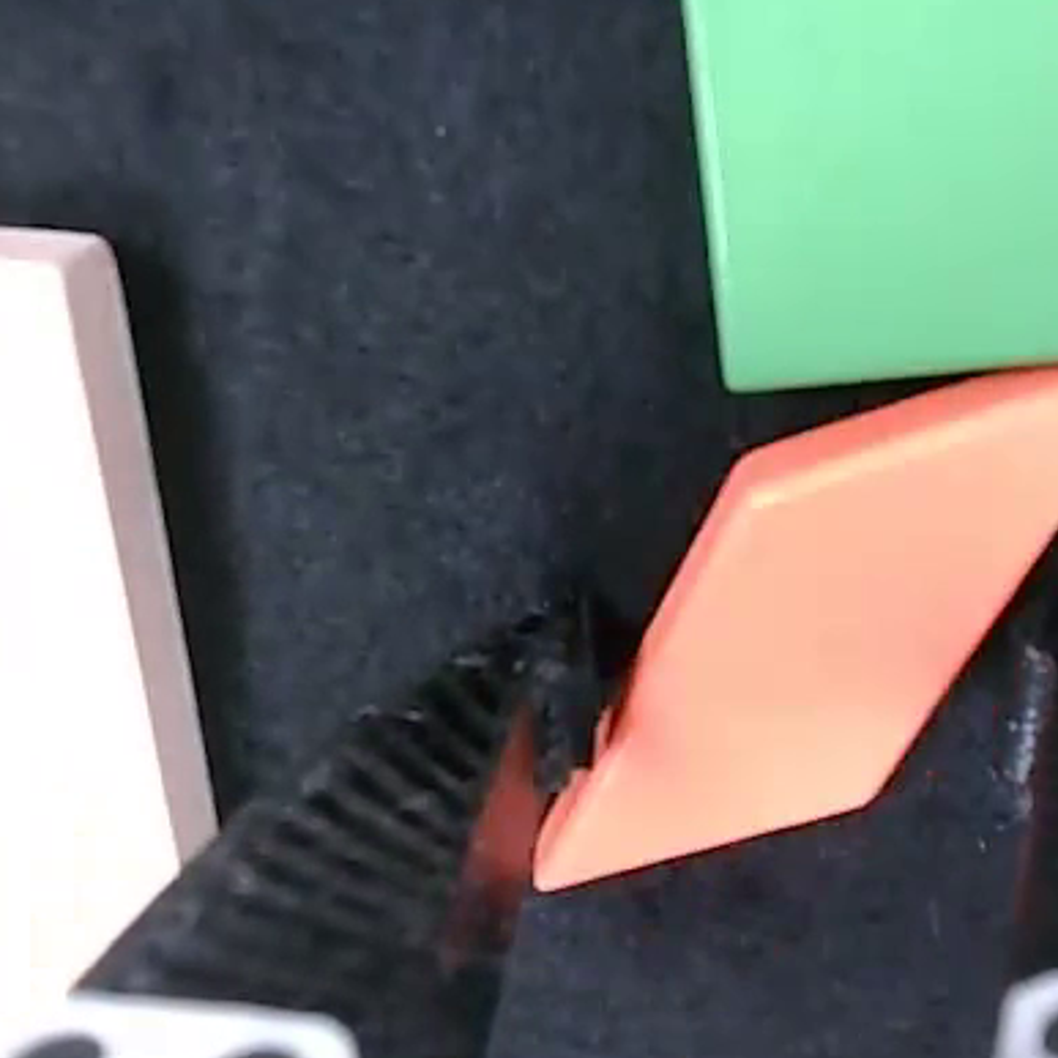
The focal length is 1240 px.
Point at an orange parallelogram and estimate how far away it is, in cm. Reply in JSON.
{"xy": [865, 542], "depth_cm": 10.2}
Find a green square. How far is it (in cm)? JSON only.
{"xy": [950, 61], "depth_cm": 8.7}
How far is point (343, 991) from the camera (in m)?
0.081
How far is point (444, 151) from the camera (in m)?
0.099
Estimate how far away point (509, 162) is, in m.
0.100
